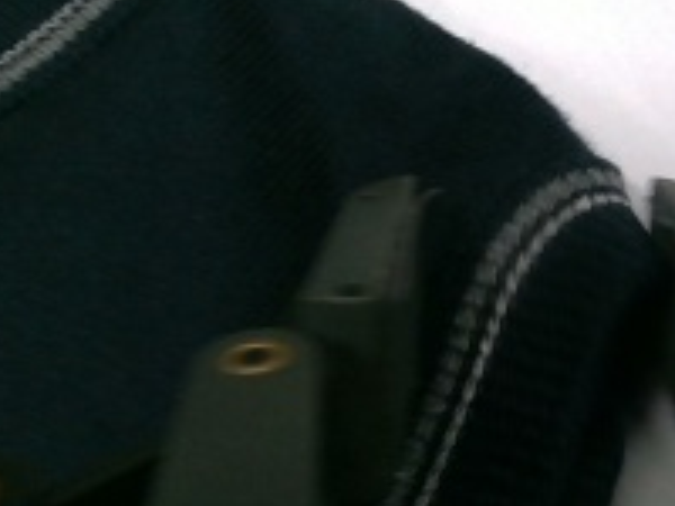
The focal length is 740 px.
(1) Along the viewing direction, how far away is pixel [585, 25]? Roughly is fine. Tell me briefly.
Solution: Roughly 144 millimetres from the viewpoint.
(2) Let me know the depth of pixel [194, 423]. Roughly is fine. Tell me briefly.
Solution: Roughly 67 millimetres.
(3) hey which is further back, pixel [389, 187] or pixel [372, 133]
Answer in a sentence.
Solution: Pixel [372, 133] is further.
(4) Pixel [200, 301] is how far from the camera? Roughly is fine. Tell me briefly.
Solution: Roughly 127 millimetres.
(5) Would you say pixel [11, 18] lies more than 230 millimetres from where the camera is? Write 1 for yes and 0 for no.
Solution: 0
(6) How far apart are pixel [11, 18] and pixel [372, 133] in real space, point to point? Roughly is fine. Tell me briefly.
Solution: About 92 millimetres.
